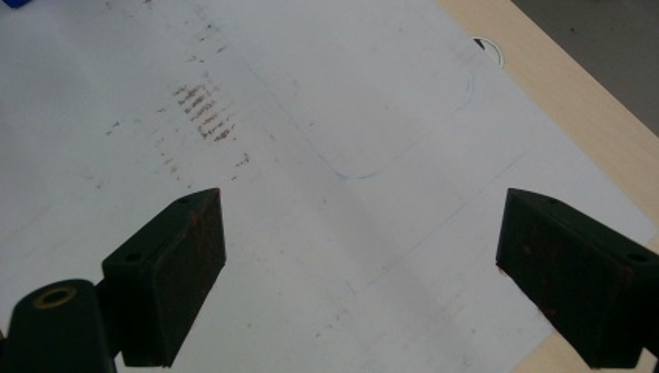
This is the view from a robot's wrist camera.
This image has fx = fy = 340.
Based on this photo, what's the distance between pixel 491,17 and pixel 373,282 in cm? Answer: about 34.9 cm
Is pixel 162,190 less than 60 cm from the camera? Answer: yes
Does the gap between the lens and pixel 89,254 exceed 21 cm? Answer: yes
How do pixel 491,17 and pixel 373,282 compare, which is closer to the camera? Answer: pixel 373,282
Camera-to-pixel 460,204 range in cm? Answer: about 33.5 cm
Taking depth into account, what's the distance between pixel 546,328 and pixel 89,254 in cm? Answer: about 43.2 cm
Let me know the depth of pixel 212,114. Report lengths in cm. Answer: about 35.5 cm
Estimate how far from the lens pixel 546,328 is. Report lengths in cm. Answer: about 30.8 cm
